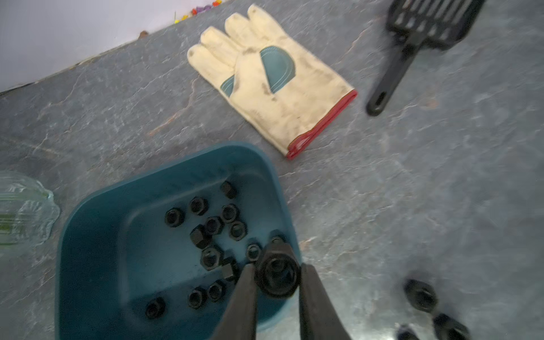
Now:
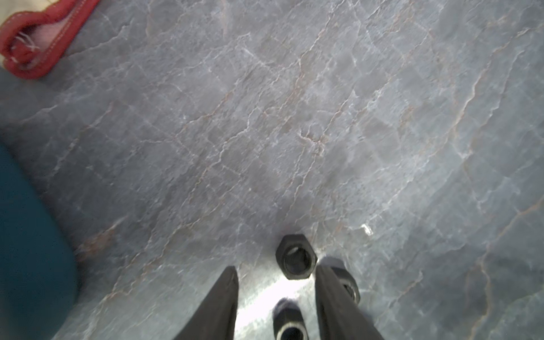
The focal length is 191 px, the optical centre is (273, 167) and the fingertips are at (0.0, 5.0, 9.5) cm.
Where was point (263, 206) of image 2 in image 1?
[397, 255]
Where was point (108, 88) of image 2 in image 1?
[319, 168]
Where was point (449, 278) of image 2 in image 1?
out of view
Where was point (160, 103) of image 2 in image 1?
[344, 181]
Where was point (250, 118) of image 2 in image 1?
[395, 199]
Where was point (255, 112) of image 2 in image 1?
[398, 197]
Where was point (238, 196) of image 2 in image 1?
[382, 244]
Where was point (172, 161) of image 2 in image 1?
[345, 213]
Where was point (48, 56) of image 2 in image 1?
[297, 151]
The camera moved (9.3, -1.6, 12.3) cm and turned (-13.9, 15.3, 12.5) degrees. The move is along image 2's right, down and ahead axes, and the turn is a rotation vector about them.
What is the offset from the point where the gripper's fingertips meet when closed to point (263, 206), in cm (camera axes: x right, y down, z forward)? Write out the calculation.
In image 1: (397, 255)
Lens distortion: small
Without the rotation = (397, 255) rotated by (13.9, -15.3, -12.5) degrees = (338, 178)
Parallax in x = 338 - 263 = 75 px
Pixels from centre = 338 - 273 = 65 px
Depth = (focal length × move right - pixels from centre × move ahead) / parallax = (191 × 9.3 - 65 × 12.3) / 75 = (1776.3 - 799.5) / 75 = 976.8 / 75 = 13.0 cm
Right of the camera ≈ -0.7 cm
Down from the camera ≈ 2.5 cm
From the fingertips = (right, down, depth) - fingertips = (-0.7, 2.5, 13.0) - (0.0, 5.0, 9.5) = (-0.7, -2.5, 3.5) cm
Between the fingers? no
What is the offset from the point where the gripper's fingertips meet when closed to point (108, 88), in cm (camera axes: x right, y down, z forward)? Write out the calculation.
In image 1: (319, 168)
Lens distortion: small
Without the rotation = (319, 168) rotated by (13.9, -15.3, -12.5) degrees = (262, 117)
Parallax in x = 262 - 108 = 154 px
Pixels from centre = 262 - 273 = -11 px
Depth = (focal length × move right - pixels from centre × move ahead) / parallax = (191 × 9.3 - (-11) × 12.3) / 154 = (1776.3 - (-135.3)) / 154 = 1911.6 / 154 = 12.4 cm
Right of the camera ≈ -10.8 cm
Down from the camera ≈ -4.9 cm
From the fingertips = (right, down, depth) - fingertips = (-10.8, -4.9, 12.4) - (0.0, 5.0, 9.5) = (-10.8, -9.9, 2.9) cm
Between the fingers? no
